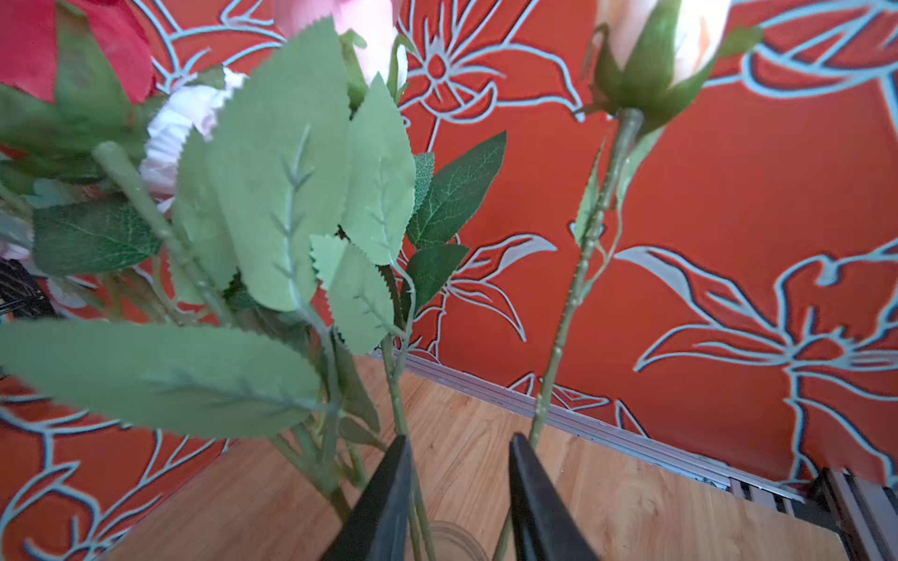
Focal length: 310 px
Q: Which direction, right or left in the image, do you nudge the thin green stem located at [110, 154] to move it nearer the brown vase located at [450, 536]?
A: Right.
Q: If the true camera distance of the brown vase located at [450, 536] were mistakenly recorded as the distance of the thin green stem located at [110, 154], would the recorded value for the thin green stem located at [110, 154] be too low or too high?
A: Too high.
Q: If this image were rotated 180 degrees, on which side of the brown vase located at [450, 536] would the thin green stem located at [110, 154] be, left or right?
A: Right.
Q: If a loop walks image rows from top to bottom, which of the brown vase located at [450, 536] or the thin green stem located at [110, 154] does it hit first?
A: The thin green stem.
